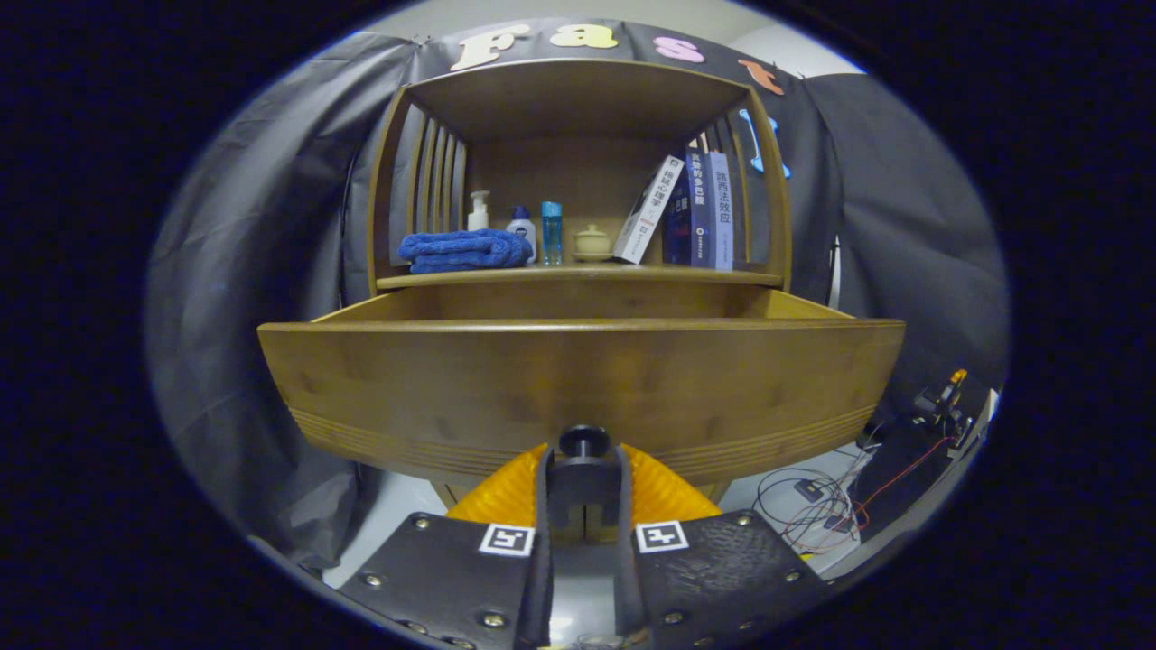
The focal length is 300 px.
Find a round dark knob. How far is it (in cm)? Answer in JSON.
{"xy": [591, 436], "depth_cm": 15.2}
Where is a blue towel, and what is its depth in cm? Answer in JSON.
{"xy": [467, 249], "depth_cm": 35.5}
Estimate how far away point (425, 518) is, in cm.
6.6
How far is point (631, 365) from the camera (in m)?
0.147
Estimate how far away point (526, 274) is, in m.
0.320
